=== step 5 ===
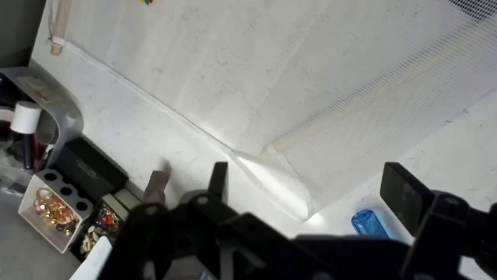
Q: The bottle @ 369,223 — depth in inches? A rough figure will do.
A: 14 in
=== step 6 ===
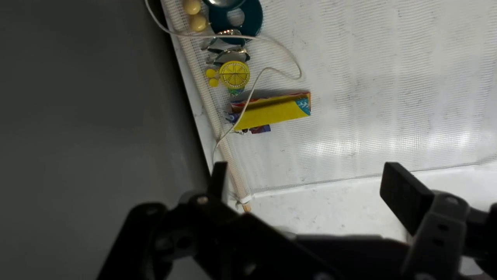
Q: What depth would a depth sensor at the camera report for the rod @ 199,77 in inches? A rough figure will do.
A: 13 in
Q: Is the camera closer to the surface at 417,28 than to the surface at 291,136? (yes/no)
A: yes
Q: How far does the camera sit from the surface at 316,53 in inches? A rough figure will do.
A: 12 in
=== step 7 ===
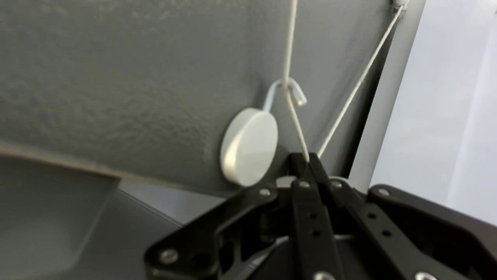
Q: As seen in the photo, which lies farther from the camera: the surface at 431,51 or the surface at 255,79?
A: the surface at 431,51
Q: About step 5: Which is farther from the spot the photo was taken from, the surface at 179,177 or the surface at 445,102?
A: the surface at 179,177
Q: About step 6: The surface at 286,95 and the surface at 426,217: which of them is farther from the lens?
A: the surface at 286,95
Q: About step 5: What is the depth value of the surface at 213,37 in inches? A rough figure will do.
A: 14 in
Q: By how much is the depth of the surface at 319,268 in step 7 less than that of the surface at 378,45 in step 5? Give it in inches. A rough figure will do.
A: 9 in
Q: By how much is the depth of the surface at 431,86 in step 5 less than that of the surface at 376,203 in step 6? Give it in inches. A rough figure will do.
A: 4 in
